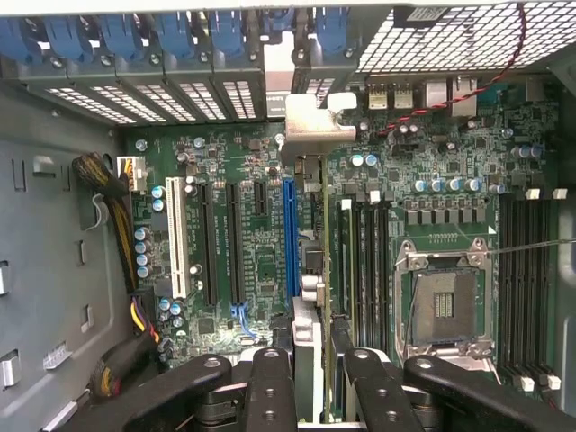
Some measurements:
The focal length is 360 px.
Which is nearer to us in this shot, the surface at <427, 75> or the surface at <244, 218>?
the surface at <427, 75>
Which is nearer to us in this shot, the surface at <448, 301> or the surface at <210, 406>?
the surface at <210, 406>
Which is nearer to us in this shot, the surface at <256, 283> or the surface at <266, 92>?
the surface at <266, 92>
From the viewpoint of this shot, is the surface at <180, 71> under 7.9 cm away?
no
